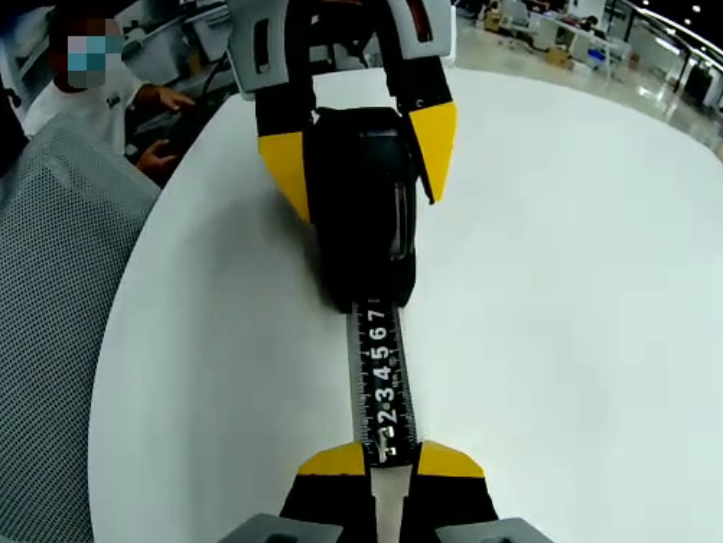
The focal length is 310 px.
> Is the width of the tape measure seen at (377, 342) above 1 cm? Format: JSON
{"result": true}
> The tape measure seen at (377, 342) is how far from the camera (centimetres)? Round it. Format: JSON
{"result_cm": 14}
